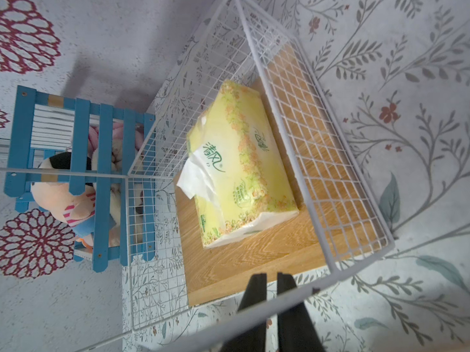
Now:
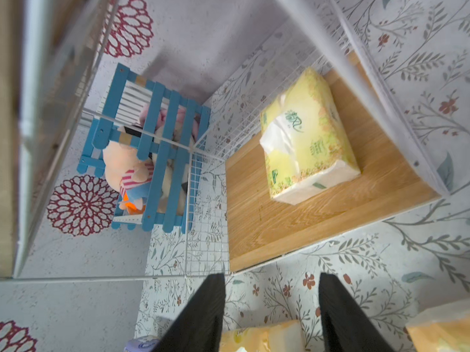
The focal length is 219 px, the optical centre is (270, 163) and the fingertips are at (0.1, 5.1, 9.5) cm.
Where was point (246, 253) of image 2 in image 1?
[201, 289]
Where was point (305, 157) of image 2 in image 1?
[229, 206]
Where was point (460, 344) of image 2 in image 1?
out of view
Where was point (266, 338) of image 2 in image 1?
out of view
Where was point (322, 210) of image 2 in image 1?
[266, 249]
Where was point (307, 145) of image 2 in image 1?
[229, 189]
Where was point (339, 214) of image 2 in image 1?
[282, 257]
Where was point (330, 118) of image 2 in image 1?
[253, 151]
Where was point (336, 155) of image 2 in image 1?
[260, 204]
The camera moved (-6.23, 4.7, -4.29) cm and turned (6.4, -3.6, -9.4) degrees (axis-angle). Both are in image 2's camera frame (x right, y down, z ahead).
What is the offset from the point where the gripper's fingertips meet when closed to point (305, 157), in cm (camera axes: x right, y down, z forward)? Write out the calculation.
Match in image 1: (229, 206)
Lens distortion: small
With the camera's turn undone = (229, 206) rotated by (-6.4, 3.6, 9.4) degrees = (234, 225)
Parallax in x = 234 - 305 = -71 px
Pixels from centre = 234 - 270 = -36 px
Depth = (focal length × move right - pixels from centre × move ahead) / parallax = (219 × (-6.23) - (-36) × (-4.29)) / (-71) = (-1364.37 - 154.44) / (-71) = -1518.81 / (-71) = 21.4 cm
Right of the camera = (x - centre x) × depth / focal length = (305 - 270) × 21.4 / 219 = 3.4 cm
Down from the camera = (y - centre y) × depth / focal length = (157 - 163) × 21.4 / 219 = -0.6 cm
Offset = (right, down, depth) - fingertips = (3.4, -0.6, 21.4) - (0.1, 5.1, 9.5) = (3.3, -5.7, 11.9) cm
Would the fingertips close on that exact spot? no
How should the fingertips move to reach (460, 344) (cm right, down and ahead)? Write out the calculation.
Match in image 1: out of view, so can't triangulate
Depth by eye ≈ 11.8 cm
Right of the camera ≈ 10.2 cm
Down from the camera ≈ 9.1 cm
Offset = (right, down, depth) - fingertips = (10.2, 9.1, 11.8) - (0.1, 5.1, 9.5) = (10.1, 4.0, 2.3) cm
Would the fingertips close on that exact spot? no
